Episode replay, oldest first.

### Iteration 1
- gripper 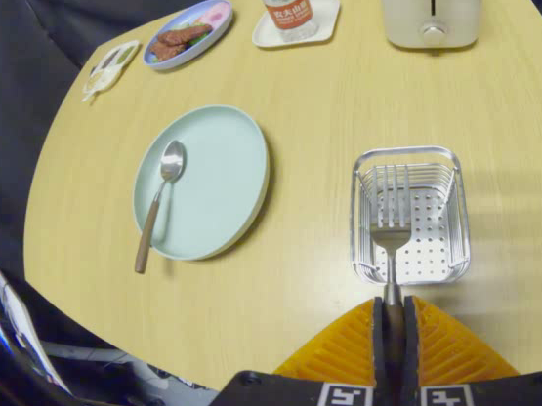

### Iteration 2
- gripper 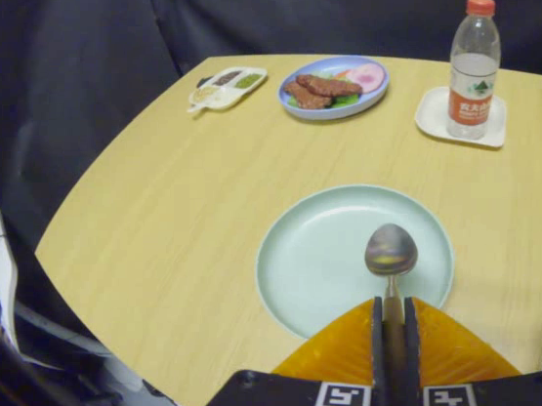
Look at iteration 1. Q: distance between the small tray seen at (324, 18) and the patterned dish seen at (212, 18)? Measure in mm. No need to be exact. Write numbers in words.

Two hundred sixty millimetres

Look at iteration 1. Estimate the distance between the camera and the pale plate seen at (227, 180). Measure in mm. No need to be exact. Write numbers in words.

Three hundred seventy-three millimetres

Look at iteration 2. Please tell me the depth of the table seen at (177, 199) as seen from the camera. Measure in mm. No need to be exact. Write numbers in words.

Four hundred eighty-six millimetres

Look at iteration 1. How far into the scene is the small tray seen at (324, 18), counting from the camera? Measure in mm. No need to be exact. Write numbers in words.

Four hundred nineteen millimetres

